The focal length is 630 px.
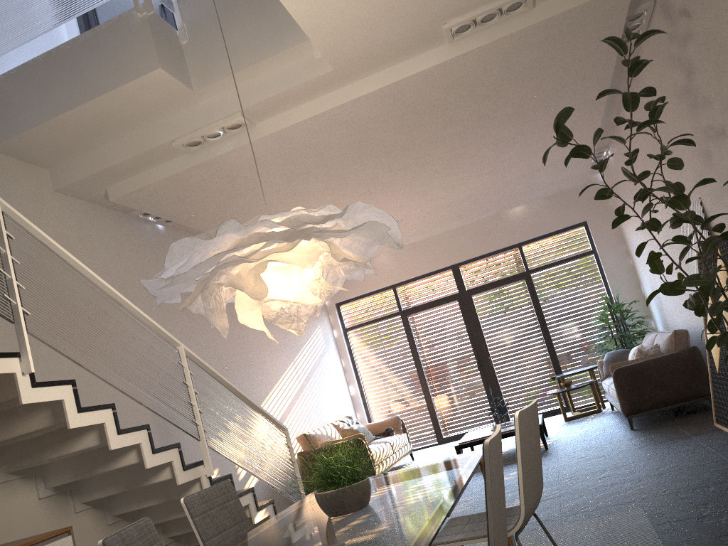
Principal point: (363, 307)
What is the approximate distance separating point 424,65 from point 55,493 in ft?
13.6

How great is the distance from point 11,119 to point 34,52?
52.9 inches

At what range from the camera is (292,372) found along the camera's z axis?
9.07 meters

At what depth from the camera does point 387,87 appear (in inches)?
196

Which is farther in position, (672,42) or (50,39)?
(50,39)

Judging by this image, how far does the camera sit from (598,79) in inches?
237

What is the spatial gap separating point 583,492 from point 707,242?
6.70 feet

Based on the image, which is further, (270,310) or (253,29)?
(253,29)

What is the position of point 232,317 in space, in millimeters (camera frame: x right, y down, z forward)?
(-1637, 122, 7813)

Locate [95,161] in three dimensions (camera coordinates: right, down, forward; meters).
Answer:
(-2.26, -1.23, 5.29)

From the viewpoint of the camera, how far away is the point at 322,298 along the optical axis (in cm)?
278

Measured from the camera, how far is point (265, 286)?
238cm

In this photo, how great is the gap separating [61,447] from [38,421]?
36 cm

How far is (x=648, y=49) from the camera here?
18.6 ft

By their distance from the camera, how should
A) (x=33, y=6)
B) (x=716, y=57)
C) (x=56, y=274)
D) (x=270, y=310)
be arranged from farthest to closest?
(x=33, y=6)
(x=716, y=57)
(x=56, y=274)
(x=270, y=310)

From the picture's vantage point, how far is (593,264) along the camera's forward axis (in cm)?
1038

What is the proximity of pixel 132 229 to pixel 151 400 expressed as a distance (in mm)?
2706

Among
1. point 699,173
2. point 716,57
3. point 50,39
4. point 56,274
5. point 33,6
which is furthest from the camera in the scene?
point 50,39

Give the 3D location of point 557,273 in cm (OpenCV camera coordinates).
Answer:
(323, -57, 1053)

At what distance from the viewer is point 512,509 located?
9.49ft

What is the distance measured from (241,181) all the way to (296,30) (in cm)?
175

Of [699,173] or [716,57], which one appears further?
[699,173]

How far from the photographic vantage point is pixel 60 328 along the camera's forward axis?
3637 mm
